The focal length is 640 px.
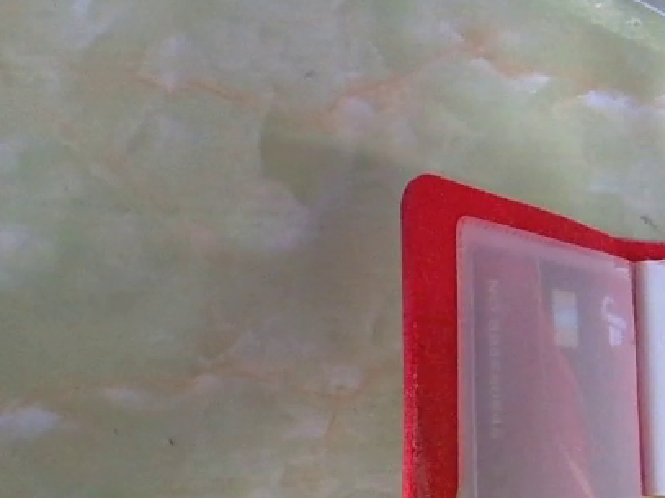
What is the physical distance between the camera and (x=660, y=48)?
176mm

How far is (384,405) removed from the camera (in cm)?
12.9

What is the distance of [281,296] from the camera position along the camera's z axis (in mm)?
127

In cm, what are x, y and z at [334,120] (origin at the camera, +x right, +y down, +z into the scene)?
(0.0, -2.7, 14.0)

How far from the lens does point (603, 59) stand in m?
0.17

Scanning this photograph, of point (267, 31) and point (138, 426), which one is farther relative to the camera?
point (267, 31)

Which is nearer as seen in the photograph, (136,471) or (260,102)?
(136,471)

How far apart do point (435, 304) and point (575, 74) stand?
0.09m

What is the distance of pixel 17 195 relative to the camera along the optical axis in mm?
115

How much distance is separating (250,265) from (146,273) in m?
0.02

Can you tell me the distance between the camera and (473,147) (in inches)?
5.89

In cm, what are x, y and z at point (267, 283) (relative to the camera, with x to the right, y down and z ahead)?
(-1.3, 0.7, 12.7)

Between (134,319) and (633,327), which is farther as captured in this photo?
(633,327)

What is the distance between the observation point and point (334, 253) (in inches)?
5.22

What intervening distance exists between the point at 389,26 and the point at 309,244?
5.6 centimetres

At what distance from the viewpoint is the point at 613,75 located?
6.62 inches

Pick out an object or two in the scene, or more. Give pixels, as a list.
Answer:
- red card (553,467)

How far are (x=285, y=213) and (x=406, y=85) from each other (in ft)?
0.14
